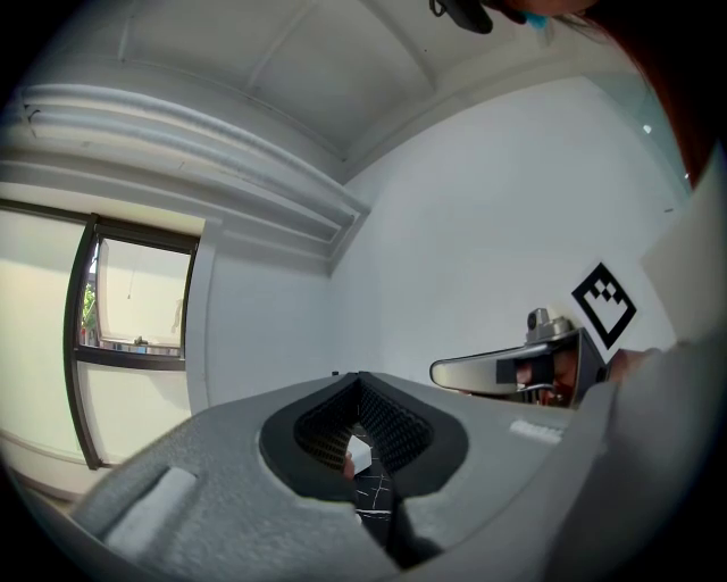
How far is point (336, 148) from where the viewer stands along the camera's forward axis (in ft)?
5.850

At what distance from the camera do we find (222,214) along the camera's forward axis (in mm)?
913

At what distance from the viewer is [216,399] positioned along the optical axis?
733mm

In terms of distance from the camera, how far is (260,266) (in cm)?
111.2

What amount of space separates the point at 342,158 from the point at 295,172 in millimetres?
1385

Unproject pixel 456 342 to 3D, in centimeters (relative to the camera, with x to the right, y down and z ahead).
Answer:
(46.4, 26.2, 75.9)

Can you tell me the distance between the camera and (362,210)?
1260mm

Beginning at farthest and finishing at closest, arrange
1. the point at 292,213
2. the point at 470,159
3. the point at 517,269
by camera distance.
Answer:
1. the point at 292,213
2. the point at 470,159
3. the point at 517,269

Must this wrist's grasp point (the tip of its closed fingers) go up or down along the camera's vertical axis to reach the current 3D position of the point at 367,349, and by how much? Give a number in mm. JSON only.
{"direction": "down", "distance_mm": 362}

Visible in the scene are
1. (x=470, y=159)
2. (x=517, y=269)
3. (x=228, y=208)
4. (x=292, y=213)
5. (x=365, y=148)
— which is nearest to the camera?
(x=517, y=269)

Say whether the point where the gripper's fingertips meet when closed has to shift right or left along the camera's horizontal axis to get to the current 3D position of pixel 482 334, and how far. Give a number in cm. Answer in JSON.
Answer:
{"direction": "right", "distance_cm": 54.5}

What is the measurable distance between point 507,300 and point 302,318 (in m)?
1.291

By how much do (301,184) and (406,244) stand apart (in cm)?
82.2

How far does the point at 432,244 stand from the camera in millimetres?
908

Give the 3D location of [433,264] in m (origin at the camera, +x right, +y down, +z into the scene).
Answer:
(0.394, -0.138, 0.893)

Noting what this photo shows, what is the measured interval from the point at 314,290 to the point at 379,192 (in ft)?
3.134

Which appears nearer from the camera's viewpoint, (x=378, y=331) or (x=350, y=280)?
(x=378, y=331)

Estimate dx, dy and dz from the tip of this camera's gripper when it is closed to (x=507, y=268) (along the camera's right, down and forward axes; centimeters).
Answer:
(64.2, -14.6, 51.8)

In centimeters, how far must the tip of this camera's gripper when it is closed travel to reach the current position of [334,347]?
137.1

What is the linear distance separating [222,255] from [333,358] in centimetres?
114.8

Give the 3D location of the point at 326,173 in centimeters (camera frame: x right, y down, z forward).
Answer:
(-39.1, -130.1, 168.2)

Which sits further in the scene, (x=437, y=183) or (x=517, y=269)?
(x=437, y=183)

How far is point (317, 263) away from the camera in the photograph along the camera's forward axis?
147.0 centimetres

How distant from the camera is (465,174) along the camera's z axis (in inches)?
30.82

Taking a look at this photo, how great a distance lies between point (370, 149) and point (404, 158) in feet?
1.782

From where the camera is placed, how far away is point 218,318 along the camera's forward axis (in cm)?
85.9

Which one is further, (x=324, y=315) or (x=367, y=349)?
(x=324, y=315)
